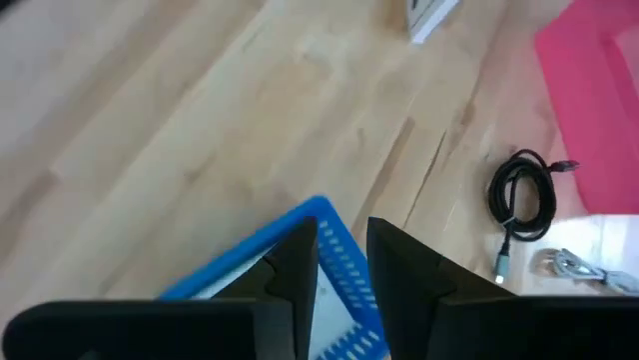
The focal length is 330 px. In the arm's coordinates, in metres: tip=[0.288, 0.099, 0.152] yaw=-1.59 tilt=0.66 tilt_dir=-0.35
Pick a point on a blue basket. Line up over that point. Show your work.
Blue basket: pixel (357, 343)
Spot straight below the gripper: (280, 250)
Offset right in the picture ~ 0.052 m
Offset up in the picture ~ -0.066 m
Picture right, in the arm's axes = (cos(yaw), sin(yaw)) = (cos(-1.59), sin(-1.59)) = (-0.019, -1.000)
Picture up, in the arm's axes = (-sin(yaw), cos(yaw)) = (1.000, -0.019)
Move = offset right * picture right + offset up * picture up = 0.052 * (-0.019, -1.000) + (-0.066) * (1.000, -0.019) = (-0.067, -0.051) m
Target = tip + move = (0.288, 0.099) + (-0.067, -0.051) = (0.221, 0.048) m
Length of the move = sqrt((-0.067)**2 + (-0.051)**2) = 0.084 m
Lined up already (within 0.02 m)? 0.084 >= 0.02, so no
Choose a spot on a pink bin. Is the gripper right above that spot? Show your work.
Pink bin: pixel (589, 41)
Spot straight below the gripper: (280, 250)
Offset right in the picture ~ 0.324 m
Offset up in the picture ~ 0.222 m
Picture right, in the arm's axes = (cos(yaw), sin(yaw)) = (cos(-1.59), sin(-1.59)) = (-0.019, -1.000)
Picture up, in the arm's axes = (-sin(yaw), cos(yaw)) = (1.000, -0.019)
Move = offset right * picture right + offset up * picture up = 0.324 * (-0.019, -1.000) + 0.222 * (1.000, -0.019) = (0.216, -0.328) m
Target = tip + move = (0.288, 0.099) + (0.216, -0.328) = (0.504, -0.229) m
Length of the move = sqrt(0.216**2 + (-0.328)**2) = 0.393 m
Lined up (within 0.02 m)? 0.393 >= 0.02, so no
